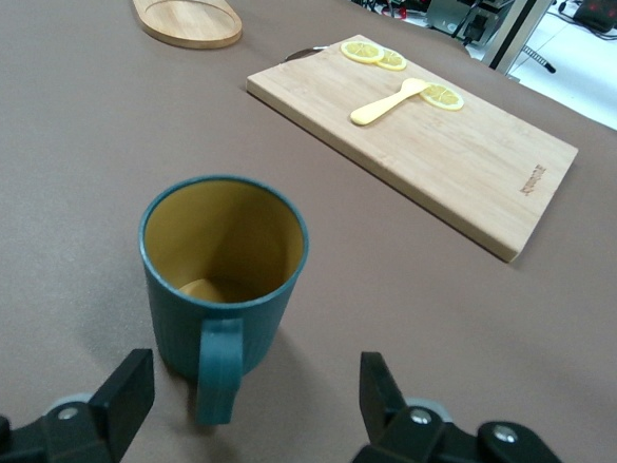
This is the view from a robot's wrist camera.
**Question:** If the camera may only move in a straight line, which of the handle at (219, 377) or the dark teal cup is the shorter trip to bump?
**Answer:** the handle

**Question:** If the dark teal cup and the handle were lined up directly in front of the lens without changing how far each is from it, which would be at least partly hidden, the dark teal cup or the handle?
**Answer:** the dark teal cup

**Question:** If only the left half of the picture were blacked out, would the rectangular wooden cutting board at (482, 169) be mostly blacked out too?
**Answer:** no

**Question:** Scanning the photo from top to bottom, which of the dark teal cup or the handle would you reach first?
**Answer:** the dark teal cup

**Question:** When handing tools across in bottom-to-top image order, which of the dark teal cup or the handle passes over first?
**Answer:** the handle

